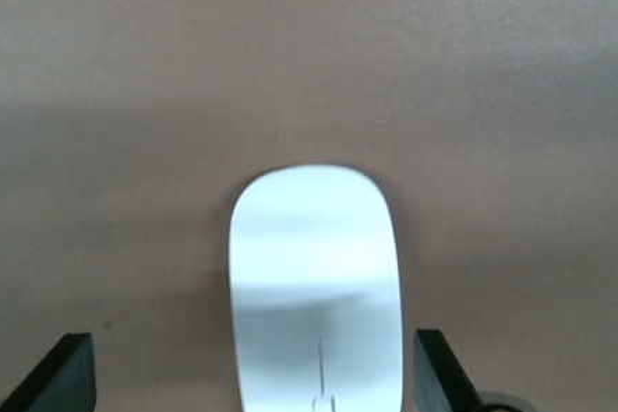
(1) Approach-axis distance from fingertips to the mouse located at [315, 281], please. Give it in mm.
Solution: The fingertips would draw even with the mouse located at [315, 281] after a forward move of 18 millimetres.
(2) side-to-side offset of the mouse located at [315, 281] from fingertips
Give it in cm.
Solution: The left/right displacement of the mouse located at [315, 281] relative to the tool tip is 1.9 centimetres to the right.
